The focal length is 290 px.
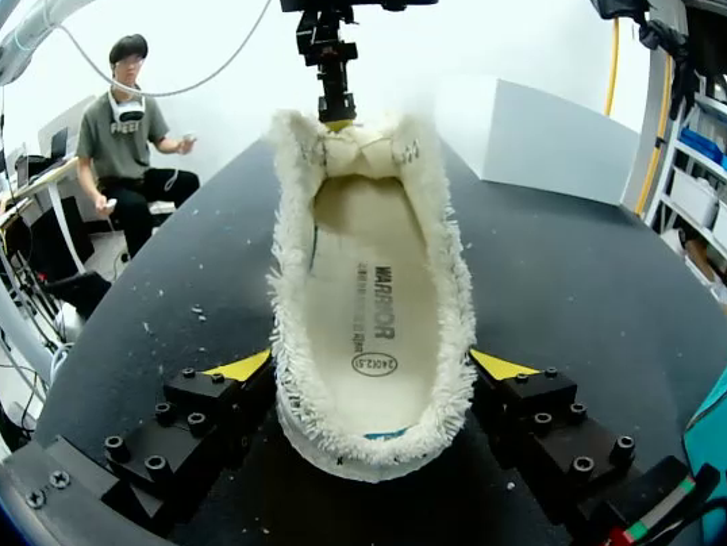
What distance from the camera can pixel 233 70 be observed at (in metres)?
1.167

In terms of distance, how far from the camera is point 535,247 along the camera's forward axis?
217 millimetres

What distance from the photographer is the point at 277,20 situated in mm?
1007

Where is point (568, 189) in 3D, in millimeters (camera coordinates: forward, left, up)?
(339, -311, 122)

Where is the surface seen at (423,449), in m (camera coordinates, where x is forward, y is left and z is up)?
(0.071, -0.017, -0.052)

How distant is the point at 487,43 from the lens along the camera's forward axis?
1058 mm

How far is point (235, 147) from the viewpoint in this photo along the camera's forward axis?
147.4 cm

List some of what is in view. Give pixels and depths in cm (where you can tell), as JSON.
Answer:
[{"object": "printed insole", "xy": [376, 323], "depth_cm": 12.3}, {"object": "shoe", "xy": [364, 275]}]

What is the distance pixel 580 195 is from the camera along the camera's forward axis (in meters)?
0.341

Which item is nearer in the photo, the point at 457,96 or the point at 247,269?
the point at 247,269

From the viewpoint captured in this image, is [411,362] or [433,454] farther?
[411,362]

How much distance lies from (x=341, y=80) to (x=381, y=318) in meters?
0.159

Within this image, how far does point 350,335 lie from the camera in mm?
118

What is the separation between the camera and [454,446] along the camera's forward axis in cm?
9.8

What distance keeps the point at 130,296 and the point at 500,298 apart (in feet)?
0.837

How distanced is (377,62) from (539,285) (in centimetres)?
149.9

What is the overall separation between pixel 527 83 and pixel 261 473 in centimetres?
185.3

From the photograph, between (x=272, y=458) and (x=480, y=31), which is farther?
(x=480, y=31)
